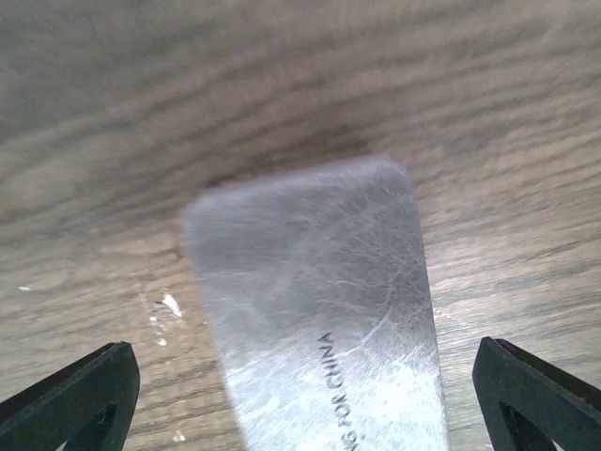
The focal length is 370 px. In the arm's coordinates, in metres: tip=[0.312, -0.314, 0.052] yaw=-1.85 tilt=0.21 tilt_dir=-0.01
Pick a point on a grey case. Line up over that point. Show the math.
Grey case: pixel (310, 262)
Going straight down, the gripper lands at: (308, 345)
Offset right in the image: about 0.001 m
Offset up in the image: about 0.023 m
Image right, in the arm's axes = (cos(yaw), sin(yaw)) = (cos(-1.85), sin(-1.85)) = (-0.276, -0.961)
Image up, in the arm's axes = (-sin(yaw), cos(yaw)) = (0.961, -0.276)
Move = offset right * image right + offset up * image up = 0.001 * (-0.276, -0.961) + 0.023 * (0.961, -0.276) = (0.022, -0.007) m
Goal = tip + move = (0.312, -0.314) + (0.022, -0.007) = (0.334, -0.321) m
Length of the move = sqrt(0.022^2 + (-0.007)^2) = 0.023 m
Already lined up (within 0.02 m)? 0.023 >= 0.02, so no
